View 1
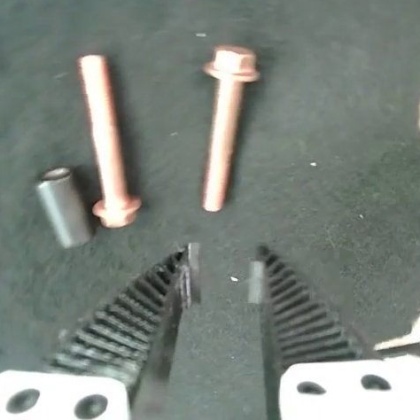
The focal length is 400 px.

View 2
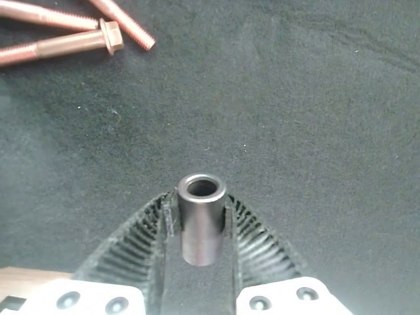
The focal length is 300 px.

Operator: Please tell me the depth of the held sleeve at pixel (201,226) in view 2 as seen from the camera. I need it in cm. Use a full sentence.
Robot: Seen from the camera, the held sleeve at pixel (201,226) in view 2 lies at a depth of 12.1 cm.
